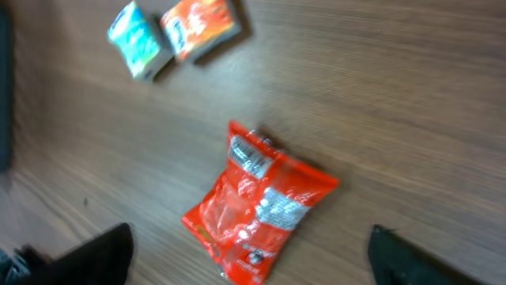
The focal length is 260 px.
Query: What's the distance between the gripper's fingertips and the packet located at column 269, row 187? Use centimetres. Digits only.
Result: 13
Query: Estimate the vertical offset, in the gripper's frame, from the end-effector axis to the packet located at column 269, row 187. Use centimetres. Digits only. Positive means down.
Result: 6
